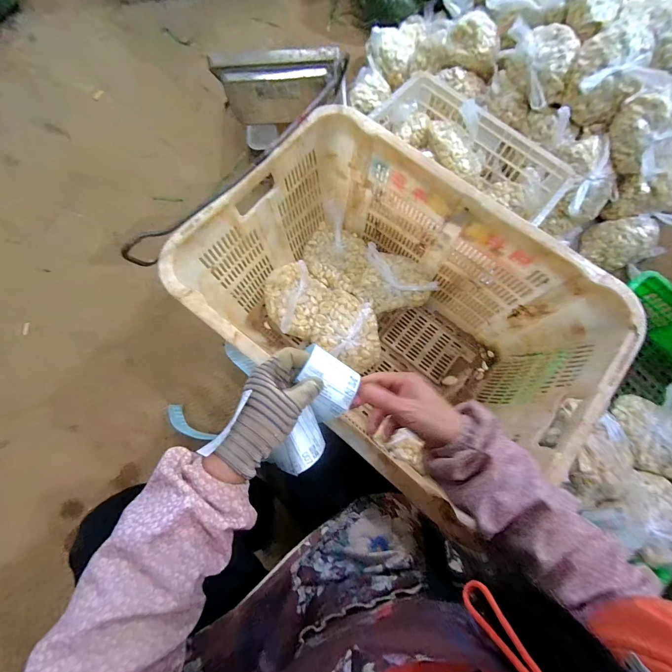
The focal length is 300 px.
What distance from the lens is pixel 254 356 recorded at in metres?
0.445

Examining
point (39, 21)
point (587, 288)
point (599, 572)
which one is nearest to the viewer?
point (599, 572)

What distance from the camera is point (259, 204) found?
1.915 ft

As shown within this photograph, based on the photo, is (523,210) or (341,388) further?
(523,210)

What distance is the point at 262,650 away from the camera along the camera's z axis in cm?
32.2

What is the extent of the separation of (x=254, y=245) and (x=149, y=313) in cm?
41.2

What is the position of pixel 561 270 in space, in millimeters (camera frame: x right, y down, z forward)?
(386, -113, 515)

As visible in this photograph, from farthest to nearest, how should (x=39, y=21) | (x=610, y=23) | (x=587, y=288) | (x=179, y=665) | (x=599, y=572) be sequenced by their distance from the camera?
(x=39, y=21) → (x=610, y=23) → (x=587, y=288) → (x=599, y=572) → (x=179, y=665)

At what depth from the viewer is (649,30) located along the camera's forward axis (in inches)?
26.40

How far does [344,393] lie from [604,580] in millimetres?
298

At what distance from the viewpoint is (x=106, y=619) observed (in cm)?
21.4

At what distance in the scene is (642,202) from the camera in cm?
78.1

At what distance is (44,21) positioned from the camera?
106.7 cm

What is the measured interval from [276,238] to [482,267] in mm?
466

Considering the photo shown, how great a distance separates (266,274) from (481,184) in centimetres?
64.3

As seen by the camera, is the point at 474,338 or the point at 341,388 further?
the point at 474,338

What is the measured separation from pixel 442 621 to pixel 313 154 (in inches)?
28.26

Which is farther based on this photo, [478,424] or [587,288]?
[587,288]

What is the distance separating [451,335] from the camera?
819mm

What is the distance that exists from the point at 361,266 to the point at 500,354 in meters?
0.428

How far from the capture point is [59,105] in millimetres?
1022

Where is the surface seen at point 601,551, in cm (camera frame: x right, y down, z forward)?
(25.7, 20.9, 29.1)

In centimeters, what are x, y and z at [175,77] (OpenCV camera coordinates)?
(-54.0, -87.1, 101.3)
